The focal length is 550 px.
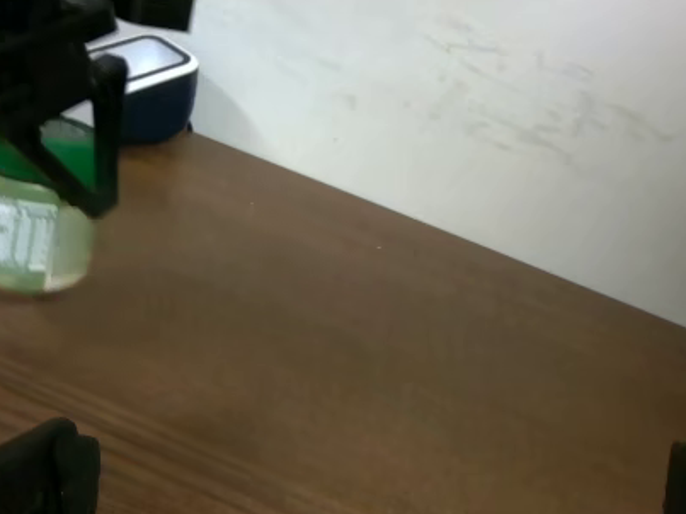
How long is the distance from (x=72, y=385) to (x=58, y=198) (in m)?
0.099

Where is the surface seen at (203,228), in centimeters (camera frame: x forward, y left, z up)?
(46.7, 11.7, 2.4)

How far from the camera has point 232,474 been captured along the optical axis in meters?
0.281

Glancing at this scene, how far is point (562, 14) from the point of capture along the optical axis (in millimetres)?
523

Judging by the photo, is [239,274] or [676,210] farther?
[676,210]

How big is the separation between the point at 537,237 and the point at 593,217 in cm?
6.4

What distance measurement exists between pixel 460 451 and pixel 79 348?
0.238 meters

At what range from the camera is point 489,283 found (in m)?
0.565

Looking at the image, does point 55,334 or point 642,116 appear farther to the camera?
point 642,116

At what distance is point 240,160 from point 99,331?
0.316 meters

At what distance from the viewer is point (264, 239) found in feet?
1.596

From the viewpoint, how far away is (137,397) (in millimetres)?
302

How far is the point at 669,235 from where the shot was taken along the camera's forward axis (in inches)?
23.68

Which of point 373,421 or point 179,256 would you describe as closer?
point 373,421

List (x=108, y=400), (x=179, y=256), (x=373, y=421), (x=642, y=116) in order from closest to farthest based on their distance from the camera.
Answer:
1. (x=108, y=400)
2. (x=373, y=421)
3. (x=179, y=256)
4. (x=642, y=116)

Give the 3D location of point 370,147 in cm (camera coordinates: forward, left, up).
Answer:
(61.0, -3.0, 12.1)

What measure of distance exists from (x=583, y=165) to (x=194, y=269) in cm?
41.7

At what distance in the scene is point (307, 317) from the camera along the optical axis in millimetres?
412

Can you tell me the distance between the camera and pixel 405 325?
0.448m

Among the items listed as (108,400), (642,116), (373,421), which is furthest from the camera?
(642,116)

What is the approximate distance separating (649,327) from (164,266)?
1.708 ft

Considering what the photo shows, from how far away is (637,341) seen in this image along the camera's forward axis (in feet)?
1.873

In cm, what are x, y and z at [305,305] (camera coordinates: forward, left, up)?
(42.4, 2.8, -3.7)
